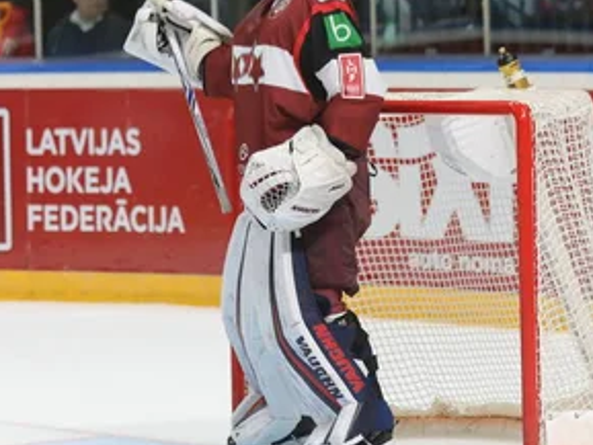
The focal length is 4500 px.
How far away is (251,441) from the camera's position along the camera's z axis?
440 inches

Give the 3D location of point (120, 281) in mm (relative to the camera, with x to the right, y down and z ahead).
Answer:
(-698, 235, 17795)

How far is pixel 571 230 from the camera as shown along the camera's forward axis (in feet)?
37.2

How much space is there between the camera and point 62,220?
17925 mm

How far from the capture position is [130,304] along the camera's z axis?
1771 centimetres

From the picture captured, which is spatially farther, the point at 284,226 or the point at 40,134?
the point at 40,134

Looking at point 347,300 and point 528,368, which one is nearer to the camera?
point 528,368

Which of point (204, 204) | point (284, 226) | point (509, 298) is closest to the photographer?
point (284, 226)

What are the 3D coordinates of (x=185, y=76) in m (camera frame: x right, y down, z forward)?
(-0.28, -0.37, 11.38)

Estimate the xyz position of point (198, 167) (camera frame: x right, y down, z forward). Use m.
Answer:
(-0.38, -0.21, 17.43)

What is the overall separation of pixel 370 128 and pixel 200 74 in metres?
0.96

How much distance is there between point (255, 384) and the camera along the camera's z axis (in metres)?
11.1

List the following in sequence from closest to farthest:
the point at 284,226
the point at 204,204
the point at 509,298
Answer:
1. the point at 284,226
2. the point at 509,298
3. the point at 204,204

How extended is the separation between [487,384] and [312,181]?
2062 millimetres

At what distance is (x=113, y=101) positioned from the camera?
17.8m

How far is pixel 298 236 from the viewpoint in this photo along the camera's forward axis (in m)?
10.8

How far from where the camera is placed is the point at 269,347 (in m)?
10.8

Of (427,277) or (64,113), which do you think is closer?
(427,277)

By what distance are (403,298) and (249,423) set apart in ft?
7.51

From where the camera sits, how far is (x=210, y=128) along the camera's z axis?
56.6ft

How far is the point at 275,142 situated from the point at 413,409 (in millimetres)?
1699

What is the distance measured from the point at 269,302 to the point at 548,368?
827mm

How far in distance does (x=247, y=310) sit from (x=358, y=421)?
0.42 metres
